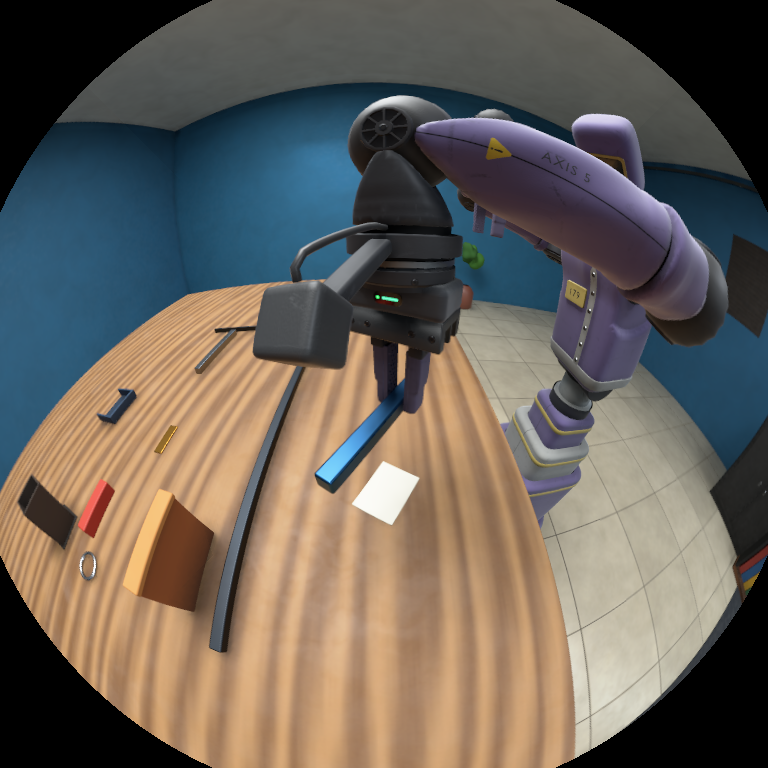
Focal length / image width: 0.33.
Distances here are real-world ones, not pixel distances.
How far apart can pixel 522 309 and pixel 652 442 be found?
8.734 ft

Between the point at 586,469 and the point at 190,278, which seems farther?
the point at 190,278

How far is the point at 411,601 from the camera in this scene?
171 millimetres

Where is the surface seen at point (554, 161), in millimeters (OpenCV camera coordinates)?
(73, -95, 60)

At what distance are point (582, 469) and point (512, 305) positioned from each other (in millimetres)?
2976

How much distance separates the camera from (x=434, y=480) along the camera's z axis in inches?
11.16

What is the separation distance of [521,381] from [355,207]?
2.029 meters

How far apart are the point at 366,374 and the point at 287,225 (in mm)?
3303

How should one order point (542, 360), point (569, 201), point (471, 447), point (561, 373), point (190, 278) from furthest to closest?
point (190, 278) > point (542, 360) > point (561, 373) > point (471, 447) > point (569, 201)

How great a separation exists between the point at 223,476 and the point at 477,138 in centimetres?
38.6

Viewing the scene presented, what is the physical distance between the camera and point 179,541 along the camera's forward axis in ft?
0.473

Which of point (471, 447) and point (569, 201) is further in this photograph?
point (471, 447)

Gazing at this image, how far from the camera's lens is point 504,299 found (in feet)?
11.065

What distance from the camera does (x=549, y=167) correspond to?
0.063 metres

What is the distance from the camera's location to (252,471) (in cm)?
26.3

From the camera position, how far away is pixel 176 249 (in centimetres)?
257.7

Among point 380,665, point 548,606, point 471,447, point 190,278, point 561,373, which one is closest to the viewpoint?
point 380,665

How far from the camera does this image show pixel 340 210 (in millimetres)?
2645

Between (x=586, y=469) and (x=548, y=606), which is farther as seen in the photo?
(x=586, y=469)

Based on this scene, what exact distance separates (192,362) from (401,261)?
57.8cm

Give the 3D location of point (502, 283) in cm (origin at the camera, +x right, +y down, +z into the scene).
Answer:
(172.9, -146.6, 322.3)

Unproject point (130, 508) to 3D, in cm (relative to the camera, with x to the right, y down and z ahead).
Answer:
(-34.5, 17.0, 18.9)

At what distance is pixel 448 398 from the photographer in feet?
1.334
